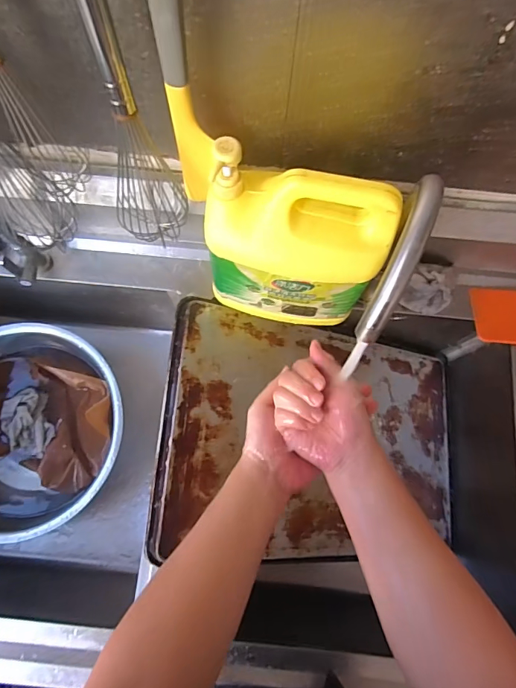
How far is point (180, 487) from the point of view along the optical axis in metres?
0.59

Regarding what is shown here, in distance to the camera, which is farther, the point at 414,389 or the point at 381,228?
the point at 414,389

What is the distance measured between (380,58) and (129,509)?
0.86 metres

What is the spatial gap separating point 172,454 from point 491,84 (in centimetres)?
57.9

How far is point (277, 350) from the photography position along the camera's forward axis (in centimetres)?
69.9

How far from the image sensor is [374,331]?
0.39 metres

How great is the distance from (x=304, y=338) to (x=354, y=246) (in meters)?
0.28

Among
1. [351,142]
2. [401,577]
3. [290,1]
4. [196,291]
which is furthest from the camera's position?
[196,291]

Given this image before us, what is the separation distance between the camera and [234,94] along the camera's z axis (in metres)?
0.47

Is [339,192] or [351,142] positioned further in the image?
[351,142]

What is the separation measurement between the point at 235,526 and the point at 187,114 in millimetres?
423

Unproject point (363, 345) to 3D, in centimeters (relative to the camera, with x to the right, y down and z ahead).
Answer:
(10.5, 0.1, 41.6)

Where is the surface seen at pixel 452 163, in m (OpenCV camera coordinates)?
(0.246, -0.229, 0.534)

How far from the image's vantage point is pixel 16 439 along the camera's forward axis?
82.6cm

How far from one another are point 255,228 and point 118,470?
634mm

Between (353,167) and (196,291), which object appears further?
(196,291)

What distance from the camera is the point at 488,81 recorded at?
0.42 m

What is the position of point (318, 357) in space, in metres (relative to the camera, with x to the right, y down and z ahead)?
(0.070, 0.015, 0.487)

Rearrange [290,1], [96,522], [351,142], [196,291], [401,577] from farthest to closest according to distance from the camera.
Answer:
1. [96,522]
2. [196,291]
3. [351,142]
4. [401,577]
5. [290,1]

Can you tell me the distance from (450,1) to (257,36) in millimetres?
168

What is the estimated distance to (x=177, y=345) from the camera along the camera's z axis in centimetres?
64.4

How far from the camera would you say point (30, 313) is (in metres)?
0.95

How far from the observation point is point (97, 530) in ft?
2.78
